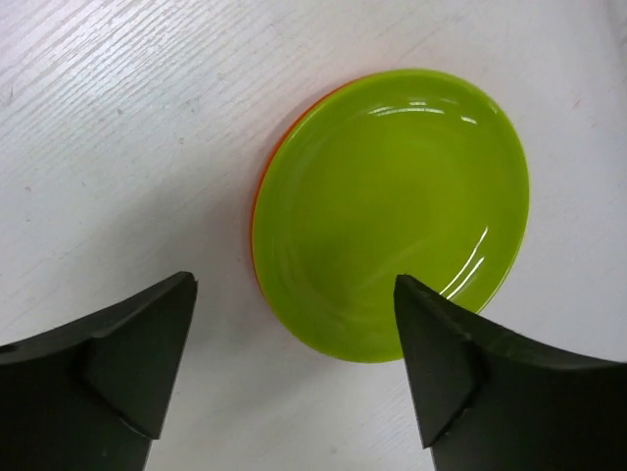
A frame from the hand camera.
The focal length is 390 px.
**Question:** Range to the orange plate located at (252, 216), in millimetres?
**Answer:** Approx. 183 mm.

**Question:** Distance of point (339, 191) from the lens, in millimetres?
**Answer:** Approx. 193 mm.

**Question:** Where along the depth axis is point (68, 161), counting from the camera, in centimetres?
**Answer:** Approx. 16.0 cm.

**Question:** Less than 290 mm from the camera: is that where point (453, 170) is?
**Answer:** Yes.

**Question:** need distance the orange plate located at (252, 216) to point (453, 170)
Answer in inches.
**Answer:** Approx. 4.4 in.

